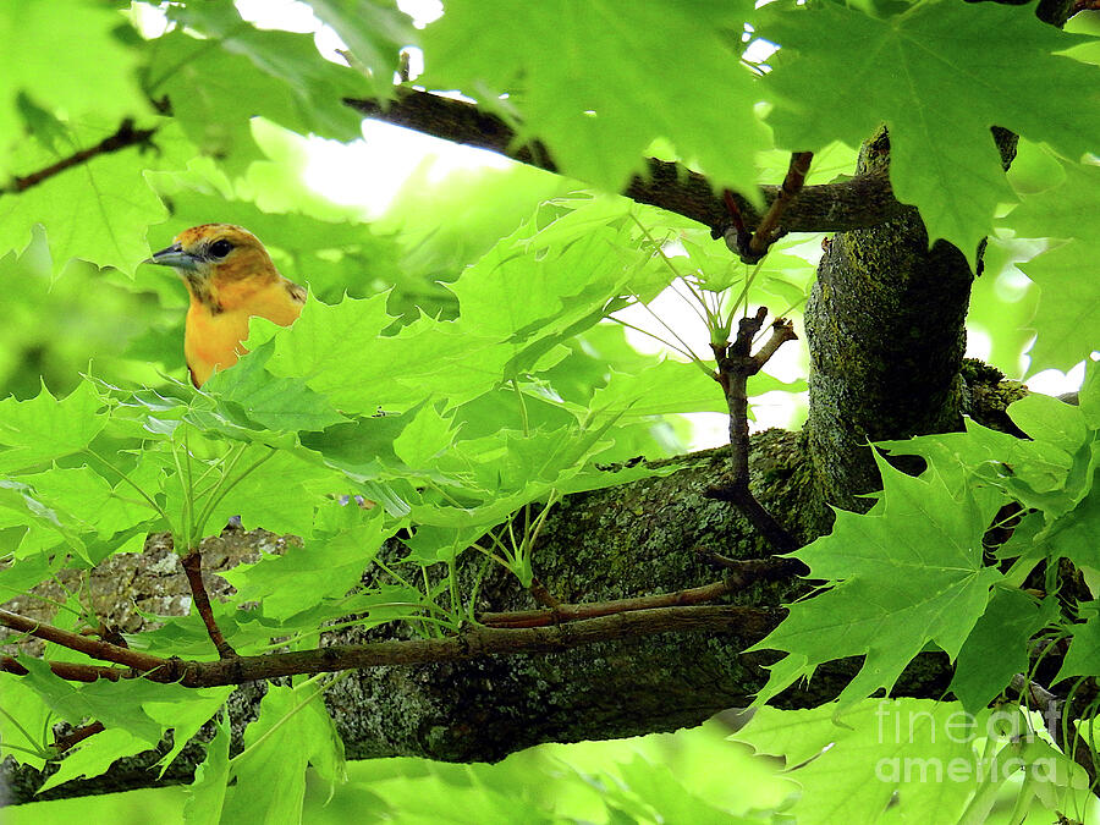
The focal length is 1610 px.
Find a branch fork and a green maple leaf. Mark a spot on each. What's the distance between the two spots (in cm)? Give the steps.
Branch fork: at (736, 402), depth: about 81.0 cm
Green maple leaf: at (889, 586), depth: about 73.6 cm
Gap in the image plane: about 10.4 cm
Depth gap = 81.0 - 73.6 = 7.4 cm
Distance = sqrt(gap in the image plane^2 + depth gap^2) = sqrt(10.4^2 + 7.4^2) = 12.8 cm
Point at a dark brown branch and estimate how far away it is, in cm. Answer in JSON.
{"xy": [658, 172], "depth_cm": 74.9}
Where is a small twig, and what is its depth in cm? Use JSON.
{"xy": [609, 606], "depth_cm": 84.4}
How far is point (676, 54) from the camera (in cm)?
59.6
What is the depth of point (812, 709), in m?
0.947
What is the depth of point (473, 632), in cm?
82.2
